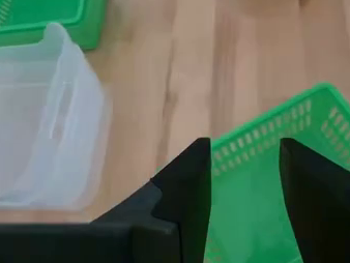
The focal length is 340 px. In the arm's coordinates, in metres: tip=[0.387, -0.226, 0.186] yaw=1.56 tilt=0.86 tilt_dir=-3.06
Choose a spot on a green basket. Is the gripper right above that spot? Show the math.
Green basket: pixel (259, 192)
Where the gripper would land: (253, 230)
Error right in the image ≈ 0.008 m
Error up in the image ≈ 0.031 m
Image right, in the arm's axes = (cos(yaw), sin(yaw)) = (cos(1.56), sin(1.56)) = (0.011, 1.000)
Image up, in the arm's axes = (-sin(yaw), cos(yaw)) = (-1.000, 0.011)
Move = error right × image right + error up × image up = 0.008 × (0.011, 1.000) + 0.031 × (-1.000, 0.011) = (-0.031, 0.008) m
New position = tip + move = (0.387, -0.226) + (-0.031, 0.008) = (0.356, -0.218) m
Length of the move = √((-0.031)² + 0.008²) = 0.032 m
Lined up (within 0.02 m)? 0.032 ≥ 0.02, so no
